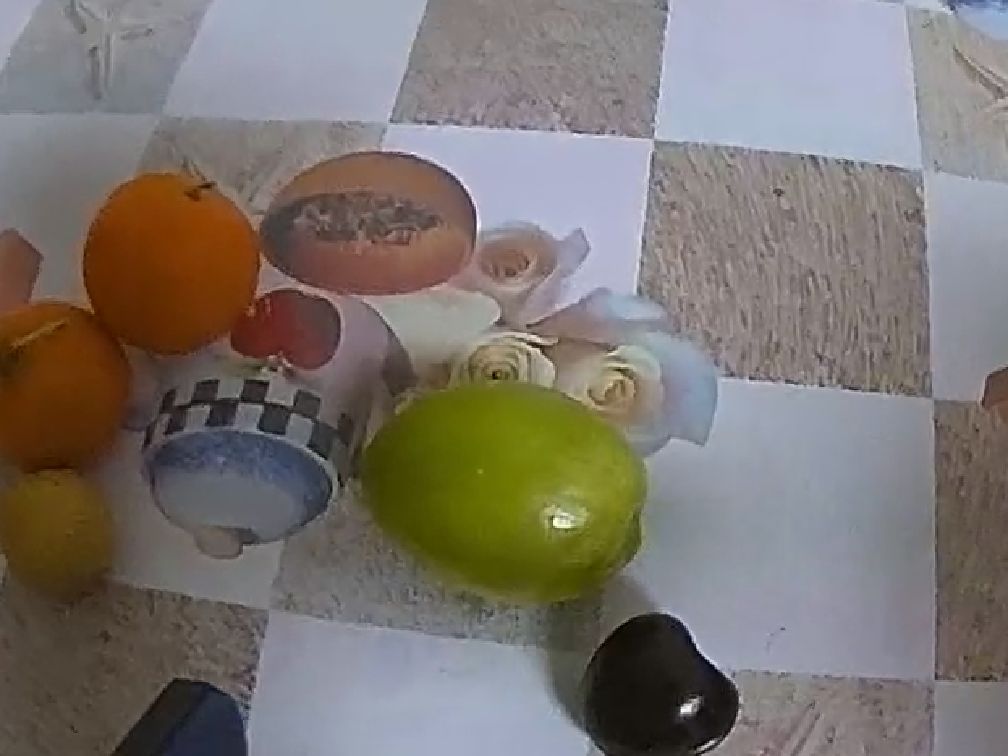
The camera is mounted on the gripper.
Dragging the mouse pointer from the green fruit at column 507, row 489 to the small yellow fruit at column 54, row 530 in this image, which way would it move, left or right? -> left
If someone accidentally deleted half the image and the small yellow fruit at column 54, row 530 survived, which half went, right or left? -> right
